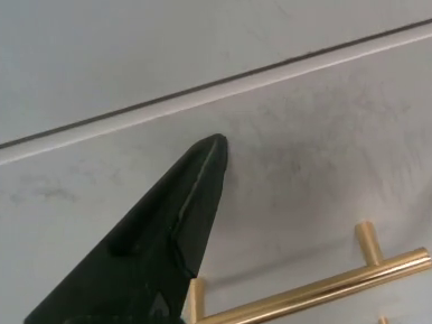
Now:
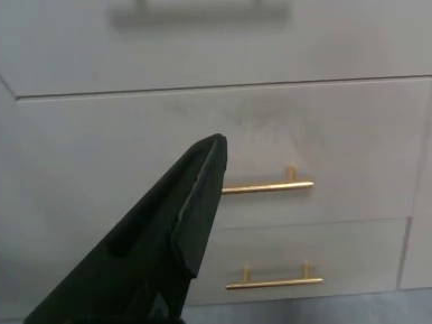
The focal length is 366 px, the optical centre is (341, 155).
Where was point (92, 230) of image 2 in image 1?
out of view
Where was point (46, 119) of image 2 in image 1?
out of view
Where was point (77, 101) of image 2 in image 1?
out of view
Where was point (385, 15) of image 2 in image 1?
out of view
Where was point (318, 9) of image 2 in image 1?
out of view
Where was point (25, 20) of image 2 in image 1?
out of view
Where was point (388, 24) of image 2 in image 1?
out of view
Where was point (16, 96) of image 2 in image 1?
out of view
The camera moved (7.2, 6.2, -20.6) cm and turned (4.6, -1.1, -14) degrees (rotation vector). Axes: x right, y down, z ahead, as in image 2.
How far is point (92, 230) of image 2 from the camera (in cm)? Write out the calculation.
In image 1: out of view, so can't triangulate
Depth by eye ≈ 48.8 cm
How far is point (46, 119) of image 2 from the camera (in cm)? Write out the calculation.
In image 1: out of view, so can't triangulate
Depth by eye ≈ 34.8 cm
